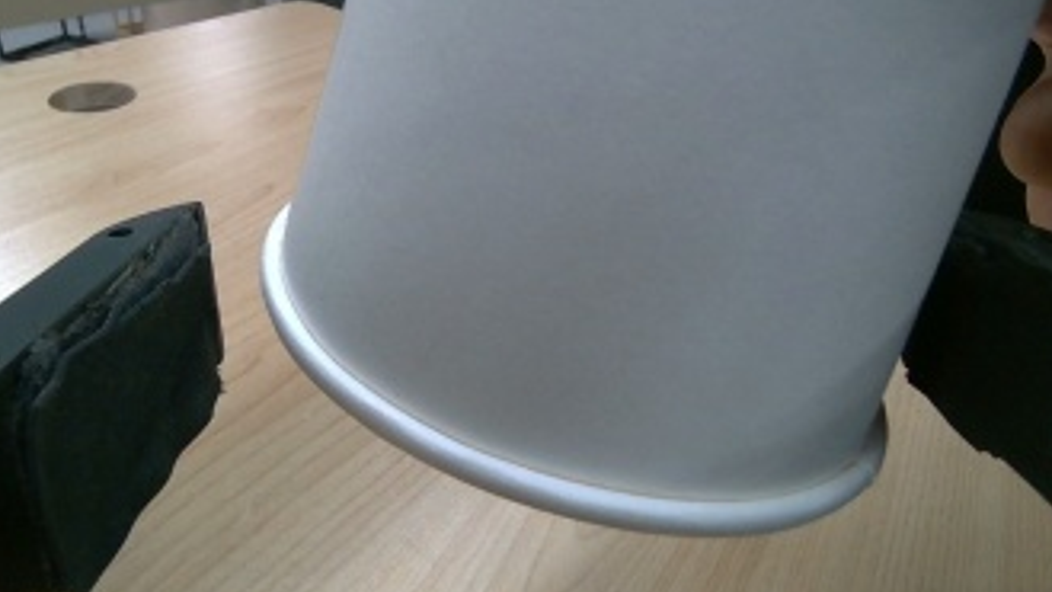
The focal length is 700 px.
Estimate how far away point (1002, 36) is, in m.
0.064
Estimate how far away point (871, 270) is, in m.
0.067
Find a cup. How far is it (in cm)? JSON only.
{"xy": [641, 155], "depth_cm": 6.1}
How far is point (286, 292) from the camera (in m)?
0.082
